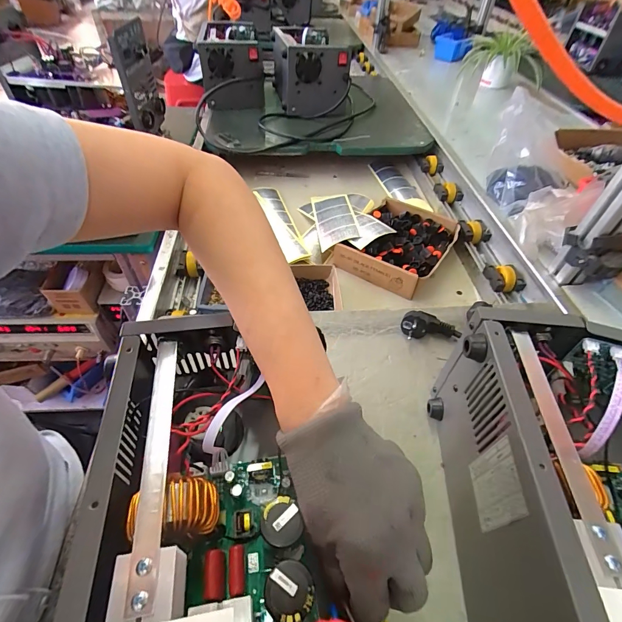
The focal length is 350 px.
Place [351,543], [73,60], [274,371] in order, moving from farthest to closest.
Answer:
1. [73,60]
2. [274,371]
3. [351,543]

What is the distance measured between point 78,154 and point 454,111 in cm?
144.5

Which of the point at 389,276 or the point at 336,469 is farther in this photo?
the point at 389,276

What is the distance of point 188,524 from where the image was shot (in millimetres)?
223

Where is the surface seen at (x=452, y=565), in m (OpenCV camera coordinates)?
(0.126, 0.227, 0.311)

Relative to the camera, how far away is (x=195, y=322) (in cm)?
29.0

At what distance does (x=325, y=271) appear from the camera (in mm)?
643

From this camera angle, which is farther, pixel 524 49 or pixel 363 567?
pixel 524 49

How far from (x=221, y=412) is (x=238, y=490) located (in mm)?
64

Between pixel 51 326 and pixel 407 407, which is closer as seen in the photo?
pixel 407 407

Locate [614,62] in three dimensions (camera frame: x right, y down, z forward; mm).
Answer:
(1246, -1019, 1430)

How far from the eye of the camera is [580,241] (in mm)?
515

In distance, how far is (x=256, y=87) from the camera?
962 mm

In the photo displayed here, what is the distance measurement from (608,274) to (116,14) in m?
2.852

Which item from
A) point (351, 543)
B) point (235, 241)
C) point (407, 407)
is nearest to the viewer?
point (351, 543)

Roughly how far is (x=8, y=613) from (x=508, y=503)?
318 mm

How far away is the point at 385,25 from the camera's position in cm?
143.0

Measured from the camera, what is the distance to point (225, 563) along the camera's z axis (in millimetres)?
241

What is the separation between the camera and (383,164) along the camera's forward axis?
0.948 metres

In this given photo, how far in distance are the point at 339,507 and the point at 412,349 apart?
311mm

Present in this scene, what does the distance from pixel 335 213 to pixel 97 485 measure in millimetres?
681

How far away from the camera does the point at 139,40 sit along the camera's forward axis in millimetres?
747

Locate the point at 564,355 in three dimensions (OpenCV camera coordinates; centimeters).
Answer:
(23.9, 4.2, 32.8)
